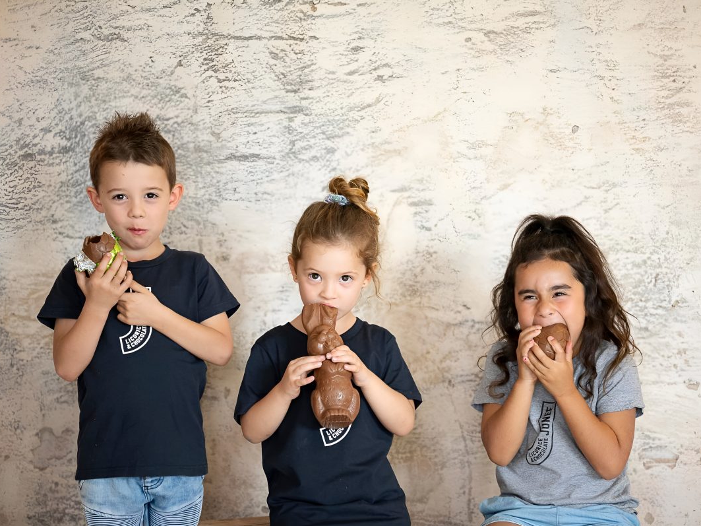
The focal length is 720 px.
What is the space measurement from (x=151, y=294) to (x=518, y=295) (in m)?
1.31

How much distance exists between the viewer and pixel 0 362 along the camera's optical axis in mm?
3411

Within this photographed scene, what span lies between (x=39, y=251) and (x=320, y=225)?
1.71 m

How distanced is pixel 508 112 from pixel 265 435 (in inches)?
74.1

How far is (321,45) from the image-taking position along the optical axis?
3369mm

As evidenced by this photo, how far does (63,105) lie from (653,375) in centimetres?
304

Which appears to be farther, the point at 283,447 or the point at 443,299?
the point at 443,299

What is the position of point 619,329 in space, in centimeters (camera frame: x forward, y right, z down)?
(271, 101, 25)

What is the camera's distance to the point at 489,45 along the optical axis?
334cm

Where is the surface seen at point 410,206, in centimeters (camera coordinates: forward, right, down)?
(337, 28, -26)

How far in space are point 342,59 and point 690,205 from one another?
1738mm

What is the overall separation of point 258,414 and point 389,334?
0.55m

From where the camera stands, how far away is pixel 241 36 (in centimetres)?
338

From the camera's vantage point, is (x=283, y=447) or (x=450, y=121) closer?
(x=283, y=447)

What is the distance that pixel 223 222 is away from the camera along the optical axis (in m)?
3.41

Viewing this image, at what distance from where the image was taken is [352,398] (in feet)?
7.14

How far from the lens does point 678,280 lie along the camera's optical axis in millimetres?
3324

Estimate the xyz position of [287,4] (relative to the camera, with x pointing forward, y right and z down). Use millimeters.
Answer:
(3375, -294, -1211)

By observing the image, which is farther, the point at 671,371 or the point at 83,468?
the point at 671,371

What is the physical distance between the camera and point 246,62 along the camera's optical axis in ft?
11.1

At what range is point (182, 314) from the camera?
2.64m
